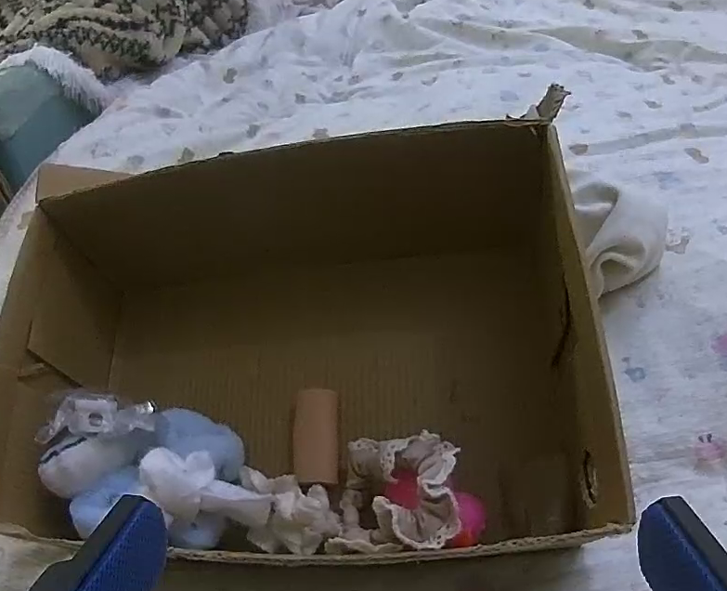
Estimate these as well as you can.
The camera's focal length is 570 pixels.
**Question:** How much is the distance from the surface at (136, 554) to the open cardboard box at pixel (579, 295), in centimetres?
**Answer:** 18.1 centimetres

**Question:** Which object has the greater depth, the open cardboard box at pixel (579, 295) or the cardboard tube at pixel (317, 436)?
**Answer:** the cardboard tube

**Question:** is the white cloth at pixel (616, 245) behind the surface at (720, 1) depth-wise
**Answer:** no

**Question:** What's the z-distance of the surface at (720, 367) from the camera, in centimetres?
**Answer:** 28.5 centimetres

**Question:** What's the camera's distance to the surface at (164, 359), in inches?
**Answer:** 13.5 inches

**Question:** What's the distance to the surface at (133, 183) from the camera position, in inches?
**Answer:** 11.0 inches

